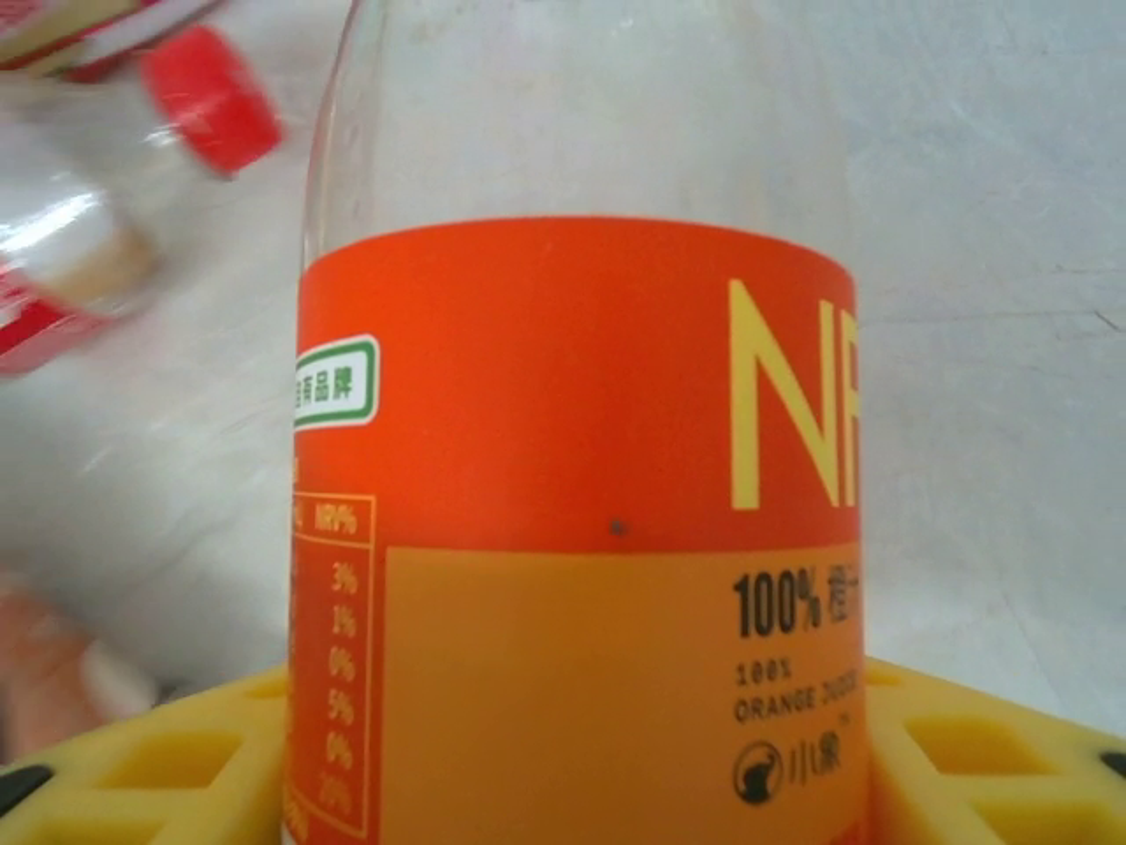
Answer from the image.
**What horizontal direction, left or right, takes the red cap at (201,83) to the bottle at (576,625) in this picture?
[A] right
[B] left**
A

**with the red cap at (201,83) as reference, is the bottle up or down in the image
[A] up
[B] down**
B

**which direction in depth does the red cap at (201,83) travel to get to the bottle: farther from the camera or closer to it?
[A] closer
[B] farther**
A

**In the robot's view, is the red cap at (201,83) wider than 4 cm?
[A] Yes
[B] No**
B

